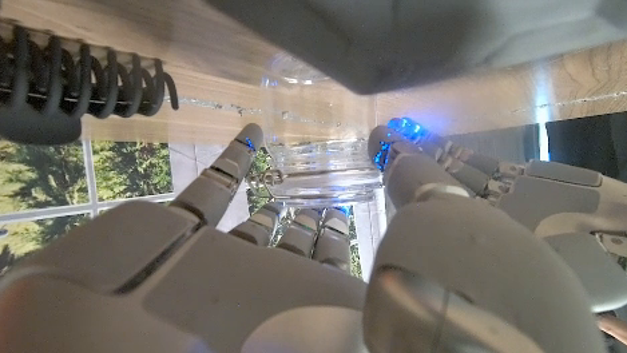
distance camera to the surface at <47, 60>:
0.13 metres
distance the surface at <175, 322> to the surface at <64, 197>:
0.47 metres
the surface at <111, 234> distance to camera:
0.06 metres
